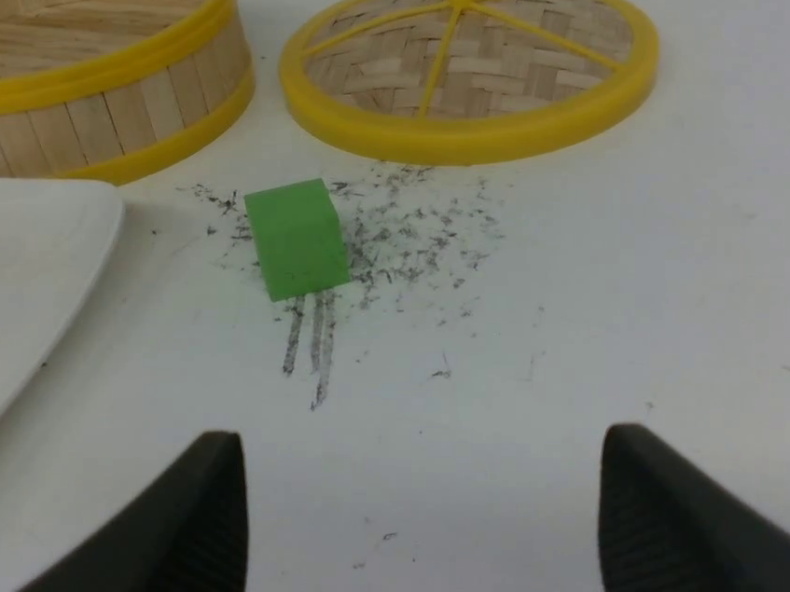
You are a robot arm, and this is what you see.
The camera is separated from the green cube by 13.7 inches.
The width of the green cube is 1.4 inches.
